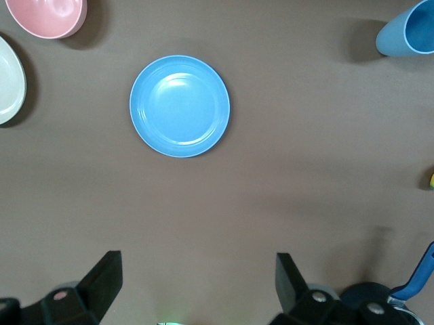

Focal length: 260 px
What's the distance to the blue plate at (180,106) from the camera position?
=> 21.0 inches.
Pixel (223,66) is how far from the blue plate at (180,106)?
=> 4.6 inches.
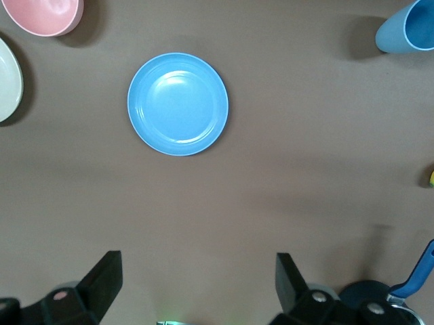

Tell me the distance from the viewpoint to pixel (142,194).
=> 23.1 inches.
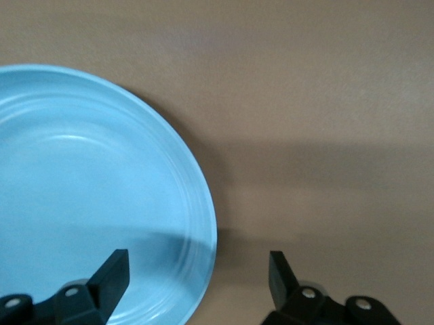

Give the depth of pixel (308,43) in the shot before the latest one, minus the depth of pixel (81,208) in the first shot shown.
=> -4.2 inches.
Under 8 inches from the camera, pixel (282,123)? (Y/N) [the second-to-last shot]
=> N.
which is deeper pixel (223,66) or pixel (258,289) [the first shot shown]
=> Pixel (258,289).
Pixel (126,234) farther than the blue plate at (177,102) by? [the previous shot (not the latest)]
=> 3.4 inches.
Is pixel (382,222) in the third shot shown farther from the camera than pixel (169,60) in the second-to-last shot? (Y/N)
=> N.
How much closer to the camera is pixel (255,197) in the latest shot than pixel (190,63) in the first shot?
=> 12.8 inches.
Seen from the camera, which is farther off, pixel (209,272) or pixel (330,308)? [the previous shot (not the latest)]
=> Pixel (209,272).
